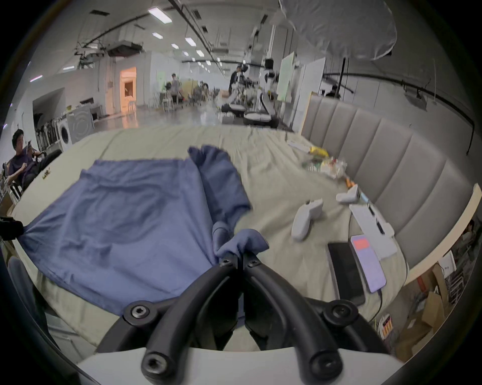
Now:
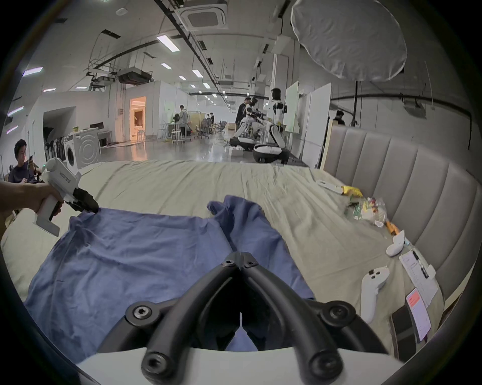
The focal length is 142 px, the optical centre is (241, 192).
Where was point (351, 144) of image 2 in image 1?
[324, 112]
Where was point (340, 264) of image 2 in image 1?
[282, 194]
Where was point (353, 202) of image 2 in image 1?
[316, 159]
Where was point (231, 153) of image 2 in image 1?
[222, 120]
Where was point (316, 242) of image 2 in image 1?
[266, 177]
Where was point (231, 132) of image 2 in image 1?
[224, 99]
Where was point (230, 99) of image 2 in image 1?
[225, 66]
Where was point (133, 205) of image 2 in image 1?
[132, 157]
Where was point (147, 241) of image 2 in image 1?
[143, 174]
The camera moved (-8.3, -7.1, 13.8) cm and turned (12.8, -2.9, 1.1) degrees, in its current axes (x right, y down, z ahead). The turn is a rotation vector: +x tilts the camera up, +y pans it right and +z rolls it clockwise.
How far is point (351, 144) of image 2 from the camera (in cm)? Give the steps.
Same point in image 1: (324, 112)
Lens distortion: too large to triangulate
Estimated depth ≈ 61.4 cm
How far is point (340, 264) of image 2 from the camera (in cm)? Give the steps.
Same point in image 1: (282, 194)
Lens distortion: too large to triangulate
Estimated depth ≈ 23.9 cm
